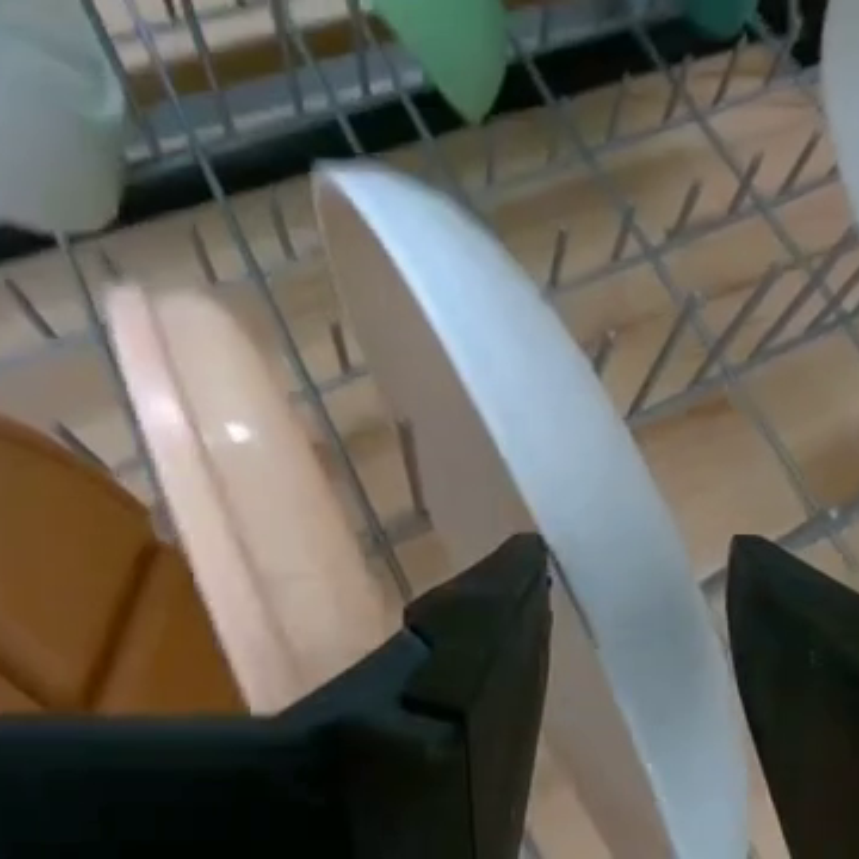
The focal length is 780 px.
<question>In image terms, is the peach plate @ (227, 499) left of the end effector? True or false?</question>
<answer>true</answer>
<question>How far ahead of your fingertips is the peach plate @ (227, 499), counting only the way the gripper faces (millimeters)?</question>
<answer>19 mm from the fingertips.</answer>
